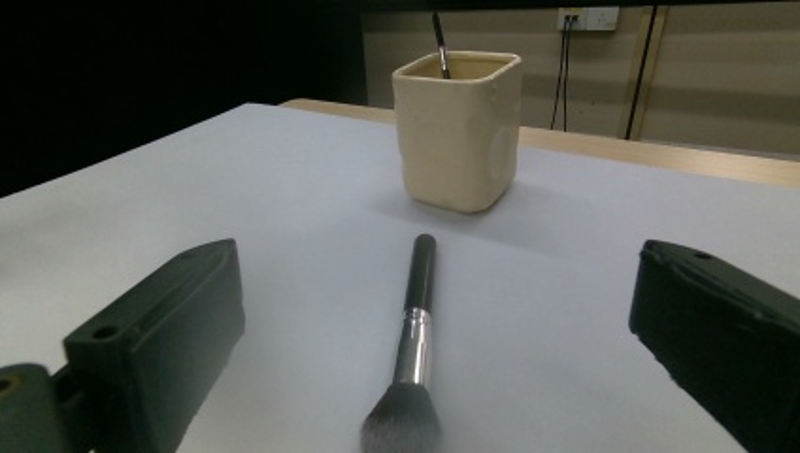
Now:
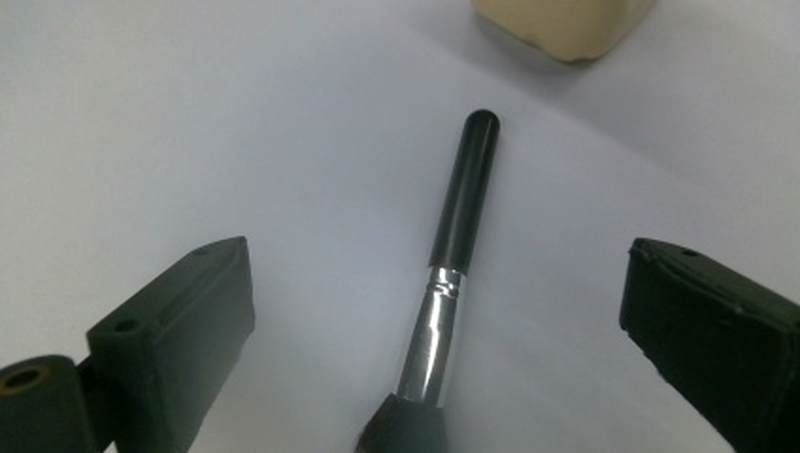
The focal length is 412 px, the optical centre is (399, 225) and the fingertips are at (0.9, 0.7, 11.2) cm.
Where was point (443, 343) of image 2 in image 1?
[424, 348]
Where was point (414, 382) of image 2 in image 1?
[406, 372]
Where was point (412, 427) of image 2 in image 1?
[411, 400]
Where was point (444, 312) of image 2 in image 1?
[422, 330]
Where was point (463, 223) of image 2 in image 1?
[423, 284]
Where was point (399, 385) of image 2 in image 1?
[395, 380]
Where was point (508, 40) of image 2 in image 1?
[433, 210]
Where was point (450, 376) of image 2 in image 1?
[430, 380]
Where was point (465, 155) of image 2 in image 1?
[417, 254]
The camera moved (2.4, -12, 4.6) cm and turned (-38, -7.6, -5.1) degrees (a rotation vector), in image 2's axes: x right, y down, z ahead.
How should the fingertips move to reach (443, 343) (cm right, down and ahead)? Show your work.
Match in image 1: (424, 348)
Lens distortion: small
Without the rotation = (424, 348) rotated by (38, 7.6, 5.1) degrees = (484, 68)
Parallax in y = 68 − 343 = -275 px
Pixels from centre = 68 − 225 = -157 px
Depth = (focal length × move down − pixels from centre × move ahead) / parallax = (412 × (-12) − (-157) × 4.6) / (-275) = (-4944 − (-722.2)) / (-275) = -4221.8 / (-275) = 15.4 cm
Right of the camera = (x − centre x) × depth / focal length = (443 − 399) × 15.4 / 412 = 1.6 cm
Down from the camera = (y − centre y) × depth / focal length = (343 − 225) × 15.4 / 412 = 4.4 cm
From the fingertips = (right, down, depth) − fingertips = (1.6, 4.4, 15.4) − (0.9, 0.7, 11.2) = (0.7, 3.7, 4.2) cm
Between the fingers? no
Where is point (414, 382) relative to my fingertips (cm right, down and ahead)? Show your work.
Match in image 1: (406, 372)
Lens distortion: small
Without the rotation = (406, 372) rotated by (38, 7.6, 5.1) degrees = (462, 91)
Parallax in y = 91 − 382 = -291 px
Pixels from centre = 91 − 225 = -134 px
Depth = (focal length × move down − pixels from centre × move ahead) / parallax = (412 × (-12) − (-134) × 4.6) / (-291) = (-4944 − (-616.4)) / (-291) = -4327.6 / (-291) = 14.9 cm
Right of the camera = (x − centre x) × depth / focal length = (414 − 399) × 14.9 / 412 = 0.5 cm
Down from the camera = (y − centre y) × depth / focal length = (382 − 225) × 14.9 / 412 = 5.7 cm
From the fingertips = (right, down, depth) − fingertips = (0.5, 5.7, 14.9) − (0.9, 0.7, 11.2) = (-0.4, 5.0, 3.7) cm
Between the fingers? no
